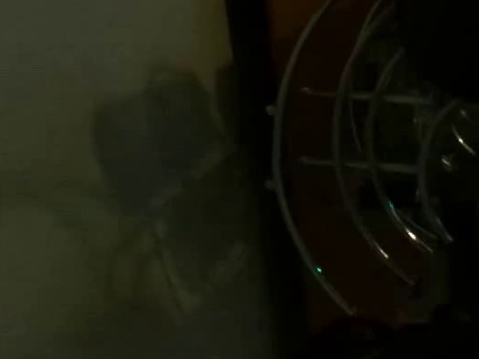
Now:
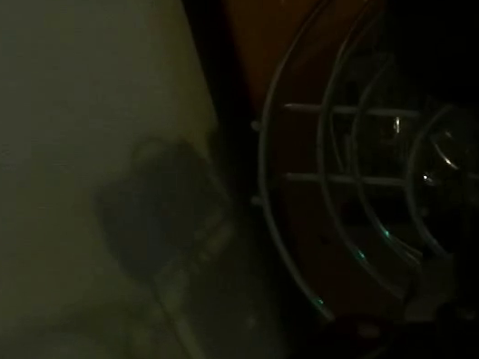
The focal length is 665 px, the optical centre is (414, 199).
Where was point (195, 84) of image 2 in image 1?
[215, 18]
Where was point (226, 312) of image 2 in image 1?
[214, 254]
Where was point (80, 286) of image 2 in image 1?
[77, 206]
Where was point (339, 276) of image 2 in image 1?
[331, 236]
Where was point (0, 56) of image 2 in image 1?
out of view
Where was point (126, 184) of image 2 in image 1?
[135, 109]
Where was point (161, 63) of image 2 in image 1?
out of view
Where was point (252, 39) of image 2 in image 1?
out of view
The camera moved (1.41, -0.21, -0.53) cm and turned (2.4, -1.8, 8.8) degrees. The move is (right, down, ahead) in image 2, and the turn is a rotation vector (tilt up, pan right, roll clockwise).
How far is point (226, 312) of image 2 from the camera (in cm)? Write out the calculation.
Same point in image 1: (214, 254)
Lens distortion: small
With the camera's turn undone = (214, 254) rotated by (-2.4, 1.8, -8.8) degrees = (248, 310)
Shift in x = 248 - 226 = 22 px
Pixels from centre = 248 - 414 = -166 px
Depth = (focal length * move right - pixels from centre * move ahead) / shift = (665 * 1.41 - (-166) * (-0.53)) / 22 = (937.65 - 87.98) / 22 = 849.67 / 22 = 38.6 cm
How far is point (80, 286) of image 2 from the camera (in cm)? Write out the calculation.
Same point in image 1: (77, 206)
Lens distortion: small
With the camera's turn undone = (77, 206) rotated by (-2.4, 1.8, -8.8) degrees = (109, 283)
Shift in x = 109 - 80 = 29 px
Pixels from centre = 109 - 414 = -305 px
Depth = (focal length * move right - pixels from centre * move ahead) / shift = (665 * 1.41 - (-305) * (-0.53)) / 29 = (937.65 - 161.65) / 29 = 776 / 29 = 26.8 cm
